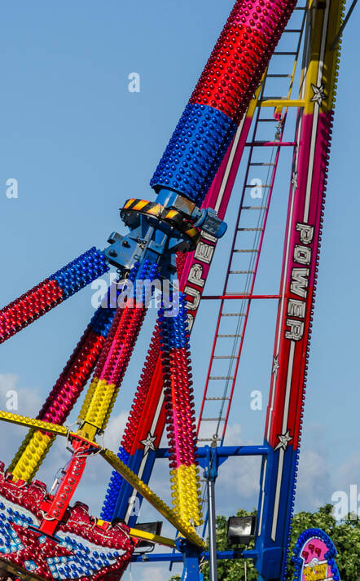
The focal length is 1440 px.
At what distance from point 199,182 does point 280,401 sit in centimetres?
570

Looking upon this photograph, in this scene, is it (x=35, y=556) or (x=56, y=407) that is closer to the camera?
(x=35, y=556)

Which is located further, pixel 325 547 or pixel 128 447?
pixel 128 447

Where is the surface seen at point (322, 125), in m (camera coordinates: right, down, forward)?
(2.61, -3.02, 26.66)

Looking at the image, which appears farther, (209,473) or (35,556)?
(209,473)

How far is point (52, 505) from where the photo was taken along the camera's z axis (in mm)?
20387

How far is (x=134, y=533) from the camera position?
21671 mm

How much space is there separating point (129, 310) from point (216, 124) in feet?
10.3

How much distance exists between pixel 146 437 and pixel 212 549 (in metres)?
4.17

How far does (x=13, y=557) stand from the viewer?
19868 millimetres

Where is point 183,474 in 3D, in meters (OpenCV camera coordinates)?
(0.06, 2.79, 21.80)

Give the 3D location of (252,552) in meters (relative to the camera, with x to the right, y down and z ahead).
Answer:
(1.26, 4.57, 25.02)

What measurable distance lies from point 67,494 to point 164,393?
244 centimetres

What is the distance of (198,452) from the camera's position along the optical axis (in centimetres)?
2436

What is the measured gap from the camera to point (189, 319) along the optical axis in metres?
24.8

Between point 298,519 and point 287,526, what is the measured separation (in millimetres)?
26957

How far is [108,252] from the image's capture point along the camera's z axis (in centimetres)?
2144

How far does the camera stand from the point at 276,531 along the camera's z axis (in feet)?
83.7

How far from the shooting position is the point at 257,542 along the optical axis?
82.7 feet

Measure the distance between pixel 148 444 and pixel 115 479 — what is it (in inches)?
35.8

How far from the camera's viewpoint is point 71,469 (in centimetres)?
2071
